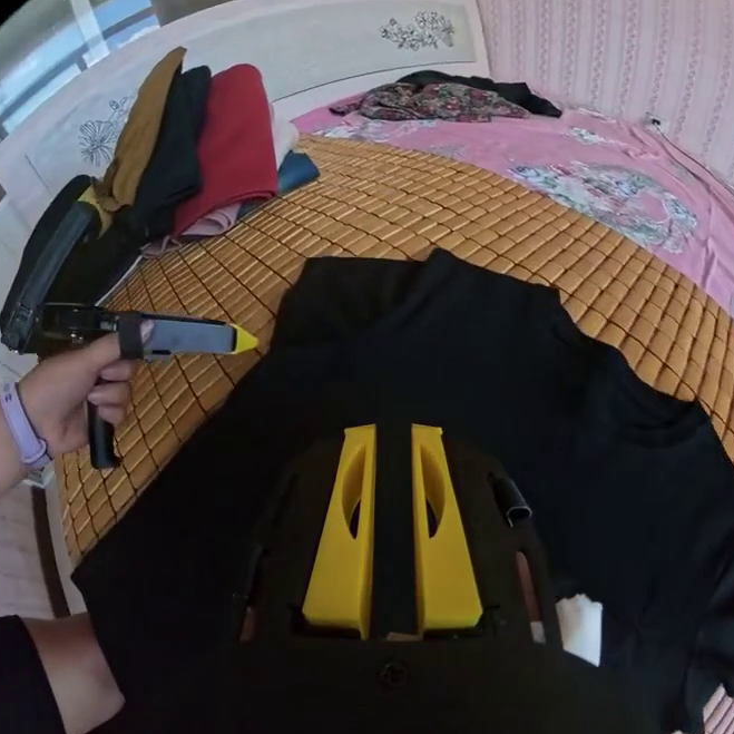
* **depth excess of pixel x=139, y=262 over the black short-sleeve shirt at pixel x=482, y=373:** 0.279 m
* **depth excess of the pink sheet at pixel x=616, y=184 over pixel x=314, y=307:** 0.106 m
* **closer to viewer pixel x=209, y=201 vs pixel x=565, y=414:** Pixel x=565, y=414
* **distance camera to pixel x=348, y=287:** 0.331 m
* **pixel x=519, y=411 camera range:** 0.222 m
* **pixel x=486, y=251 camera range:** 0.337 m
